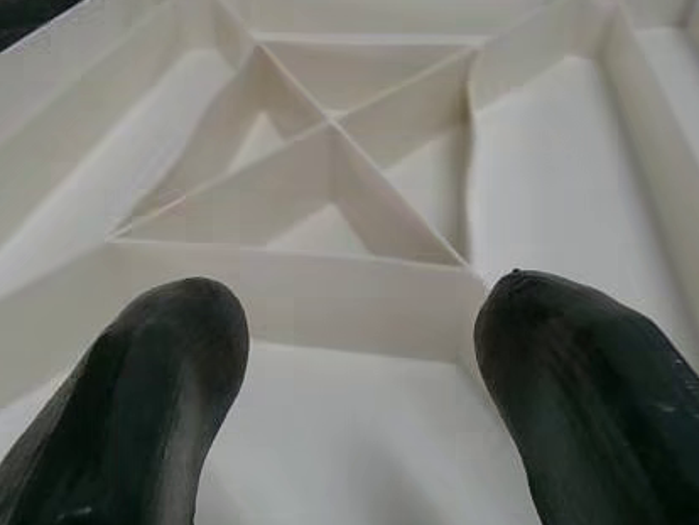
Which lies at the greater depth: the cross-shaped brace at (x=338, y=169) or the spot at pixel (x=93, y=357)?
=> the cross-shaped brace at (x=338, y=169)
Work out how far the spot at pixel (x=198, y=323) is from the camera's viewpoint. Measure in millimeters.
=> 85 mm
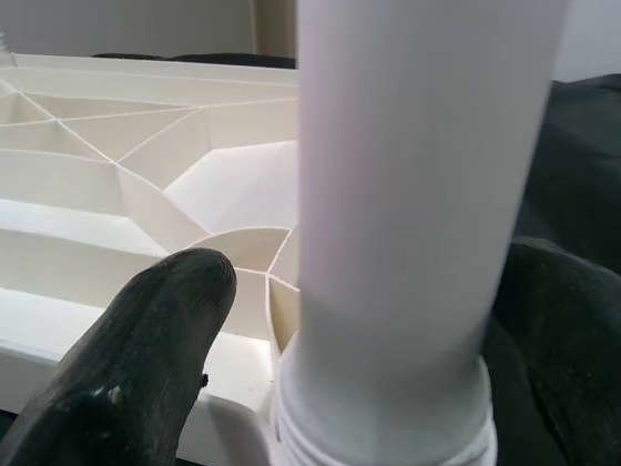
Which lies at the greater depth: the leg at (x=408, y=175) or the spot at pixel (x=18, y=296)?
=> the spot at pixel (x=18, y=296)
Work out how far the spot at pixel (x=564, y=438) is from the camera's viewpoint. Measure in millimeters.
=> 69 mm
